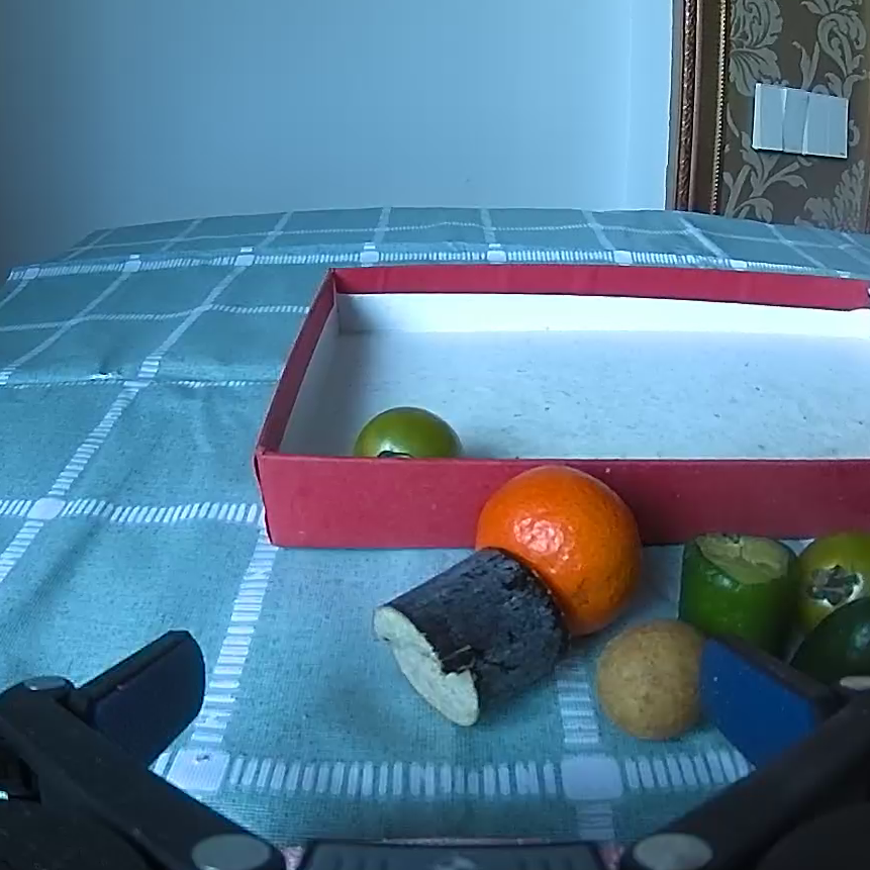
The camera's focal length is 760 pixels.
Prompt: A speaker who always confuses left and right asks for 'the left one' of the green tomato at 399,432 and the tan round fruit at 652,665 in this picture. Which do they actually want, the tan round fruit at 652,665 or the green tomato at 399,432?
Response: the tan round fruit

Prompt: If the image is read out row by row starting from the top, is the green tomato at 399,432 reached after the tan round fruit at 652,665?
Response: no

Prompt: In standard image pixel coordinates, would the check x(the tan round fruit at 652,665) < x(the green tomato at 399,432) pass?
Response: no

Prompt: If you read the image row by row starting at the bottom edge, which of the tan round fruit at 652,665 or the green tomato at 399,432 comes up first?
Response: the tan round fruit

